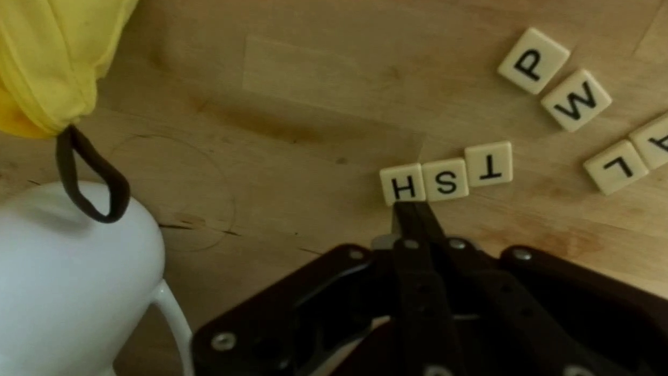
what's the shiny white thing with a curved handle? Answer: it looks like a white mug or pitcher.
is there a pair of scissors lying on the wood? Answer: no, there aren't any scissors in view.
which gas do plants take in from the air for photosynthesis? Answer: carbon dioxide
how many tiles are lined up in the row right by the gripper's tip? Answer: three tiles
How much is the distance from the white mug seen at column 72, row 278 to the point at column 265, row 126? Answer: Estimated: 9.5 centimetres.
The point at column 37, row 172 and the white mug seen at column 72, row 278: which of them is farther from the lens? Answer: That would be the point at column 37, row 172.
